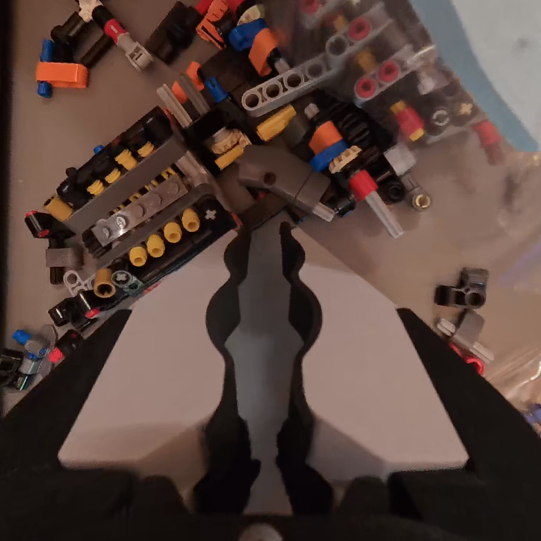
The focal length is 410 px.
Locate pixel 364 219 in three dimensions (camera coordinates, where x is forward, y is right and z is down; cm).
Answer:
(16.4, 3.8, -2.0)

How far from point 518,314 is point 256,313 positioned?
0.102 meters

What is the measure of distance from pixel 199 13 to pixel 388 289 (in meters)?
0.138

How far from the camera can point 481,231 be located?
158 mm

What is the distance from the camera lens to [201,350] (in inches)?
3.27

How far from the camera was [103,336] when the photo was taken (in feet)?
0.282

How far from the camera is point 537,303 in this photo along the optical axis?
155 mm

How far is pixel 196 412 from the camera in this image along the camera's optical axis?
7.0cm

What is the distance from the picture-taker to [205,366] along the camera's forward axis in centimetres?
7.9

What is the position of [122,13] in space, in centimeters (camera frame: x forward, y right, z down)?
(17.9, -6.6, -11.4)

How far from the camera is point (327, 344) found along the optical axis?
3.35 inches

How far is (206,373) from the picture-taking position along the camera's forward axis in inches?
3.06

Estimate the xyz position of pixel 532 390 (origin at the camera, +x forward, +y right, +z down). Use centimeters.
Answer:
(15.4, 9.9, 4.6)

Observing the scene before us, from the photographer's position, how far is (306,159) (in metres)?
0.150
